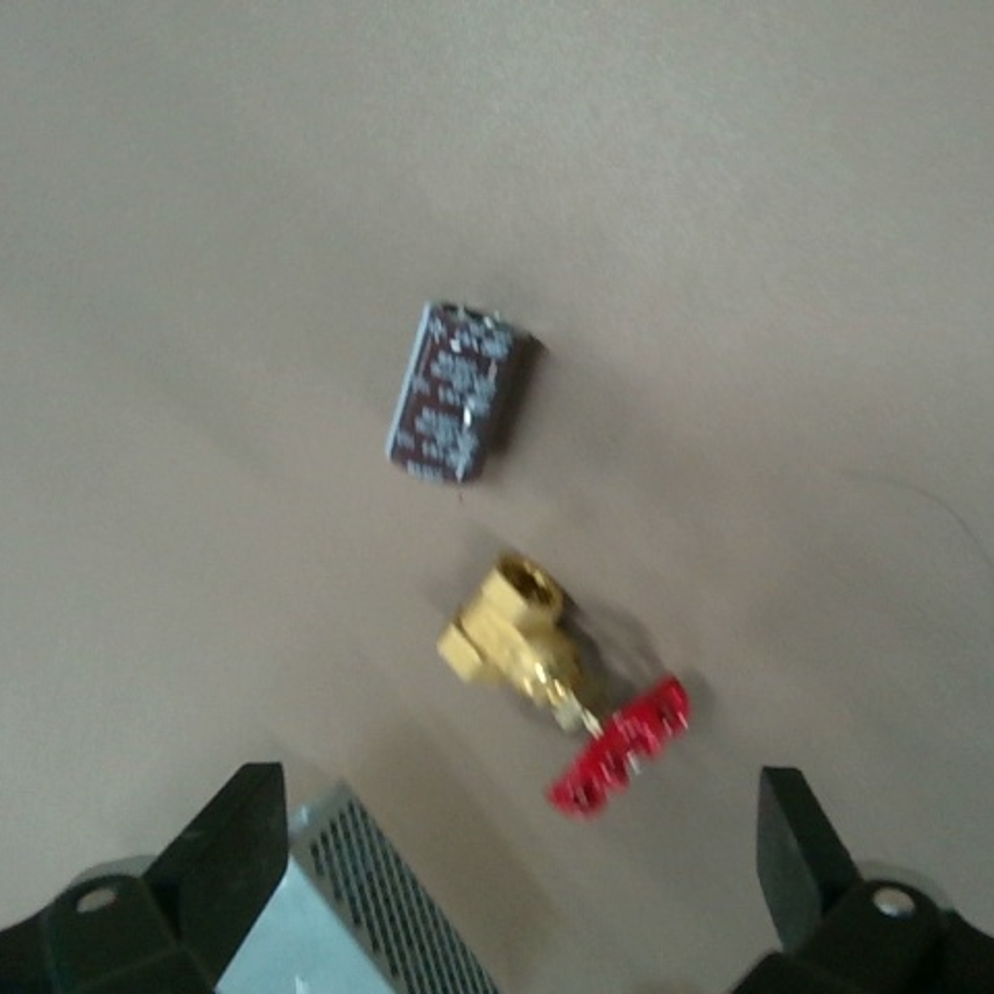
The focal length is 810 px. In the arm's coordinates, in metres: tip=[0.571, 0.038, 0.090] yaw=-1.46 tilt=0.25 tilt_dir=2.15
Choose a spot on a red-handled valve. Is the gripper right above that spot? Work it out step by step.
Red-handled valve: pixel (636, 734)
Going straight down, the gripper lands at: (606, 641)
Offset right in the image ≈ 0.016 m
Offset up in the image ≈ -0.010 m
Image right, in the arm's axes = (cos(yaw), sin(yaw)) = (cos(-1.46), sin(-1.46)) = (0.111, -0.994)
Image up, in the arm's axes = (-sin(yaw), cos(yaw)) = (0.994, 0.111)
Move = offset right · image right + offset up · image up = 0.016 · (0.111, -0.994) + (-0.010) · (0.994, 0.111) = (-0.008, -0.017) m
New position = tip + move = (0.571, 0.038) + (-0.008, -0.017) = (0.563, 0.021) m
Length of the move = √((-0.008)² + (-0.017)²) = 0.019 m
Lined up (within 0.02 m)? 0.019 < 0.02, so yes
